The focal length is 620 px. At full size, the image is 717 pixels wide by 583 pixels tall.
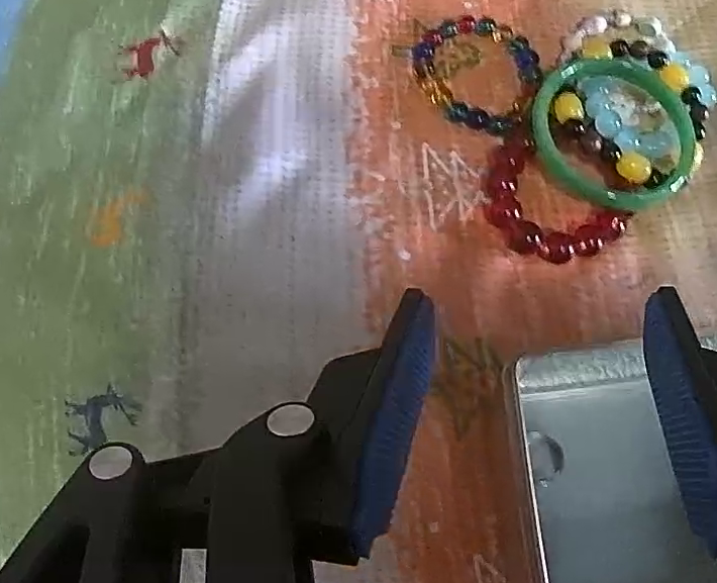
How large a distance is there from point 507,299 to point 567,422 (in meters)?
0.05

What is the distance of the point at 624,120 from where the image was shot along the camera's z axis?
0.802 feet

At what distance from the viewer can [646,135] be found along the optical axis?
24.1 cm

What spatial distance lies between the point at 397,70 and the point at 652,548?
8.83 inches

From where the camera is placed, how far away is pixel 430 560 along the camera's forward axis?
20.2 cm

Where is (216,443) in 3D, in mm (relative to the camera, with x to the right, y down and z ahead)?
(-52, 55, 215)

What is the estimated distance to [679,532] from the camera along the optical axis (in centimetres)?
19.7

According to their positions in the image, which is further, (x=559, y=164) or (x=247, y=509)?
(x=559, y=164)

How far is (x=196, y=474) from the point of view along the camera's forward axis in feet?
0.27

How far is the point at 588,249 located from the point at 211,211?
15.0 centimetres

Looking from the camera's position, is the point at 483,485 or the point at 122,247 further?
the point at 122,247

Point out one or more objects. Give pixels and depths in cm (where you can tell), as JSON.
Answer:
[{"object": "striped cloth", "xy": [124, 55], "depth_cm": 27.0}, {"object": "open metal tin", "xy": [627, 499], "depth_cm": 20.3}, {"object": "green bangle", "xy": [616, 136]}, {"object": "red bead bracelet", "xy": [548, 212]}, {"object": "multicoloured bead bracelet", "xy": [473, 80]}]

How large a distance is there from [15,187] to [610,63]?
278 mm

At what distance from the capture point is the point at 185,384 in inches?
8.72

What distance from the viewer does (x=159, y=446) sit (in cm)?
21.5

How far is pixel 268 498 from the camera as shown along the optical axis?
7.5 centimetres

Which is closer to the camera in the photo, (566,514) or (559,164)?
(566,514)

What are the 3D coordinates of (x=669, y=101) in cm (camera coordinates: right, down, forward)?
(13.5, -8.2, 23.8)
